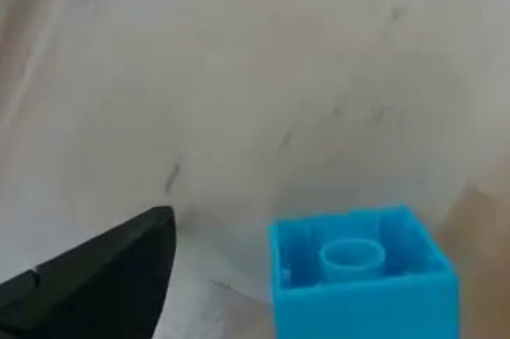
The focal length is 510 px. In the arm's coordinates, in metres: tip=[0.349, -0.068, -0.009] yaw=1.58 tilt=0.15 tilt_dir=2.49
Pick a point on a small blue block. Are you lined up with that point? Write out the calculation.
Small blue block: at (364, 296)
Where the gripper would land: (351, 224)
Error right in the image ≈ -0.003 m
Error up in the image ≈ -0.001 m
Image right, in the arm's axes = (cos(yaw), sin(yaw)) = (cos(1.58), sin(1.58)) = (-0.009, 1.000)
Image up, in the arm's axes = (-sin(yaw), cos(yaw)) = (-1.000, -0.009)
Move = error right × image right + error up × image up = -0.003 × (-0.009, 1.000) + (-0.001) × (-1.000, -0.009) = (0.001, -0.003) m
Target = tip + move = (0.349, -0.068) + (0.001, -0.003) = (0.350, -0.071) m
Distance to move = √(0.001² + (-0.003)²) = 0.003 m
Lined up (within 0.02 m)? 0.003 < 0.02, so yes
